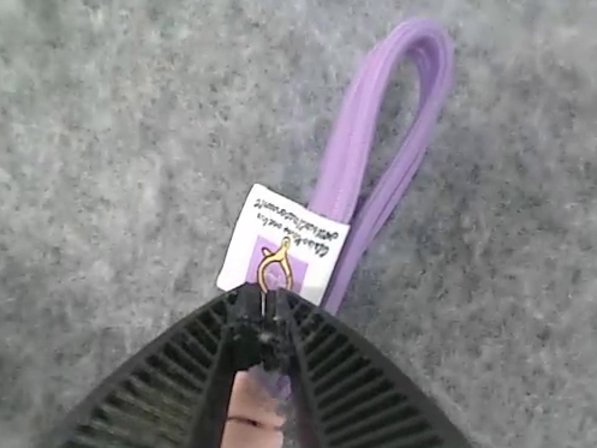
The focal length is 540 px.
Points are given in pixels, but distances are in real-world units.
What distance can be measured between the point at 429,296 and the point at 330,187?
0.04 metres

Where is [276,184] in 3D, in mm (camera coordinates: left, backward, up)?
(6, -140, 10)

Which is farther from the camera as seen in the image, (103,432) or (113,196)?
(113,196)

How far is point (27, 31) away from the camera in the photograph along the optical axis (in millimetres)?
138

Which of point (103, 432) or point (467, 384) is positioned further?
point (467, 384)

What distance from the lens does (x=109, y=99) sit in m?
0.14

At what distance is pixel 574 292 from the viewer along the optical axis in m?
0.14

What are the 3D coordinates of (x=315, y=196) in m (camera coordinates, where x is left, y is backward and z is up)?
(-0.004, -0.137, 0.007)

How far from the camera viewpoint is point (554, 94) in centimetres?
14.9

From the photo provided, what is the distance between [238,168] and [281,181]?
0.038 ft

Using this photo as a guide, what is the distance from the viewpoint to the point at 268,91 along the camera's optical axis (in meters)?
0.14

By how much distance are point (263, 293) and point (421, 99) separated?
0.219 feet

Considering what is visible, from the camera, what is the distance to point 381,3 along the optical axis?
0.15 m

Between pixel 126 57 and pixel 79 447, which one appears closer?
pixel 79 447

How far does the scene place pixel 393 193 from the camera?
141mm

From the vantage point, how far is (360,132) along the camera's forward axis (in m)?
0.13

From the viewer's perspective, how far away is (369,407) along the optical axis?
92mm

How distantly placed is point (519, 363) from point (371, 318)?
0.04m

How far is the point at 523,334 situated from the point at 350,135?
0.07 metres

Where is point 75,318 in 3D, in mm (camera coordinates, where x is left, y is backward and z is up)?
(54, -133, -23)

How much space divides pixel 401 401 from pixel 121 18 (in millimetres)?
116
